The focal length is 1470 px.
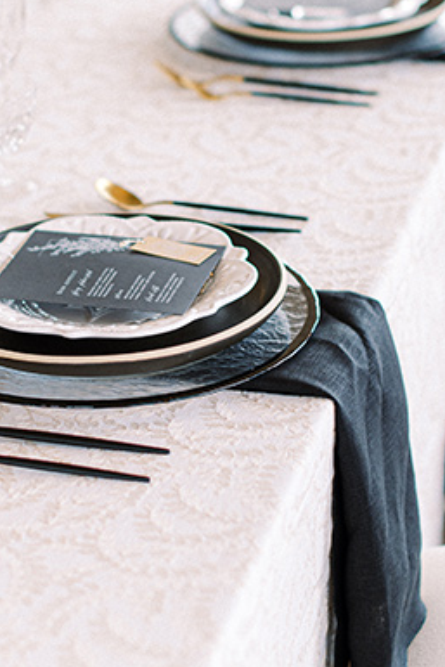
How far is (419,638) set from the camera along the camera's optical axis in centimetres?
120

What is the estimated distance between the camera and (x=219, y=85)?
62.7 inches

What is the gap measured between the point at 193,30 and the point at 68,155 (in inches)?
13.5

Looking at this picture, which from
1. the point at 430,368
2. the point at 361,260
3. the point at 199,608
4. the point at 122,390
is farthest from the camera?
the point at 430,368

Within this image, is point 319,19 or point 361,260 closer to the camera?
point 361,260

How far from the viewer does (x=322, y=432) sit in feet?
3.29

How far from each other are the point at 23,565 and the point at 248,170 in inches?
23.8

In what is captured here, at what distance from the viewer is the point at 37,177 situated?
1.39 meters

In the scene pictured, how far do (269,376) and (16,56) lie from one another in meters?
0.50

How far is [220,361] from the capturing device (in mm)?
1037

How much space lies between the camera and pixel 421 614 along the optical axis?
1.19 meters

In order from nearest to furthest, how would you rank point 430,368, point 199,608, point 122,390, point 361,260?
point 199,608
point 122,390
point 361,260
point 430,368

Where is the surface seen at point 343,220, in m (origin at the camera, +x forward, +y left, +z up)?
(1.28, -0.11, 0.10)

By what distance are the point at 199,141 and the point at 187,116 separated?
2.7 inches

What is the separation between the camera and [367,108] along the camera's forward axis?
4.98 ft

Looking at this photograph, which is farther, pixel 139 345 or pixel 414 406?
pixel 414 406

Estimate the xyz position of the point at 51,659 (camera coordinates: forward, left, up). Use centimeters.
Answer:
(79, 9, -17)

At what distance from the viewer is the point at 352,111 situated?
1514 mm

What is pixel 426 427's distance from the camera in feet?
4.81

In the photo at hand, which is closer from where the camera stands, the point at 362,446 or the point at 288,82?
the point at 362,446

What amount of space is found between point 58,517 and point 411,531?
1.23 ft

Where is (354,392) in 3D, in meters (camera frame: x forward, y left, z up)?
(1.04, -0.09, -0.04)

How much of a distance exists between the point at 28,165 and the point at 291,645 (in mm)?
611
